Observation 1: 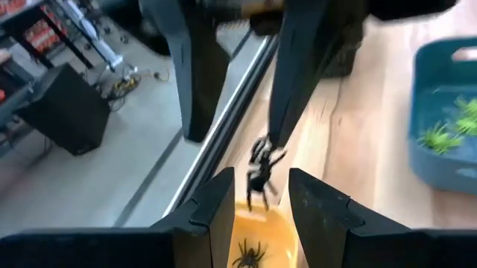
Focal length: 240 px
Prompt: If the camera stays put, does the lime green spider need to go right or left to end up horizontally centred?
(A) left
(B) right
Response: A

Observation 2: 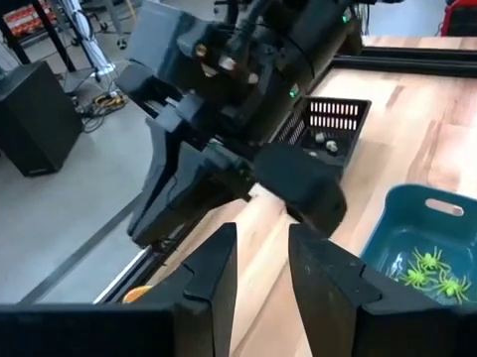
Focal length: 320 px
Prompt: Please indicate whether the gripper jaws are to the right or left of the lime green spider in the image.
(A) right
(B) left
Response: B

